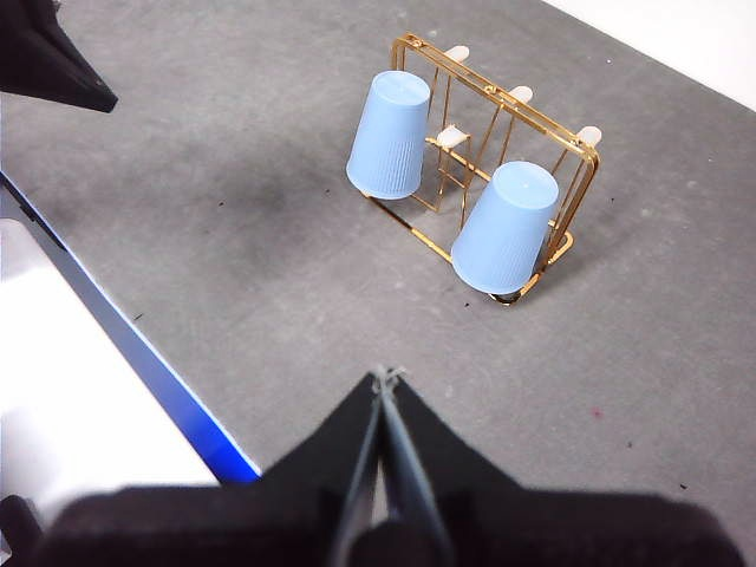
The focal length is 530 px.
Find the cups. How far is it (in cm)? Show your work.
Position in the image: (389, 132)
Opposite edges: (377, 197), (408, 72)
Apparent size = sqrt((408 - 377)**2 + (197 - 72)**2) = 129 px
Real size ~ 12.4 cm
Depth = focal length * real size / apparent size = 530 * 12.4 / 129 = 50.9 cm
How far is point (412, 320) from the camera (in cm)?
53.4
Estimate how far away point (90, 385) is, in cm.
48.2
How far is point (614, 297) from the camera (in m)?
0.560
